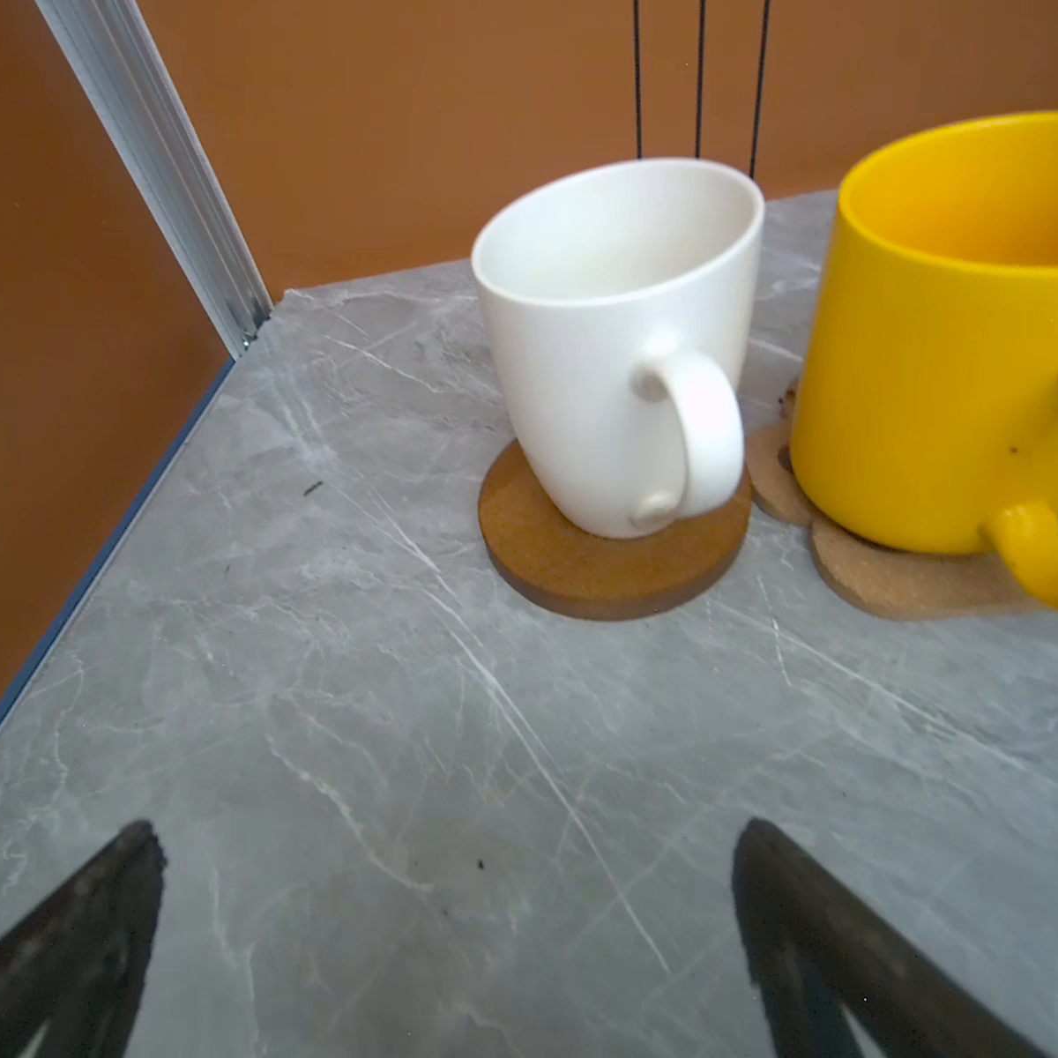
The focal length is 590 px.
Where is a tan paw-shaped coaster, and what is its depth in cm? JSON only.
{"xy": [906, 578], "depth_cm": 19.6}
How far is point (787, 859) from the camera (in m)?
0.08
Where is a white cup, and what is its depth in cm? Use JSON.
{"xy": [613, 349], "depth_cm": 15.7}
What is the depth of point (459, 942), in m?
0.17
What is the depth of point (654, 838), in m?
0.17
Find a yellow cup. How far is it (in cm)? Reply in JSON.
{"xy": [996, 349], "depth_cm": 14.1}
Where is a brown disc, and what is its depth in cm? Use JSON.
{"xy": [593, 567], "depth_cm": 22.4}
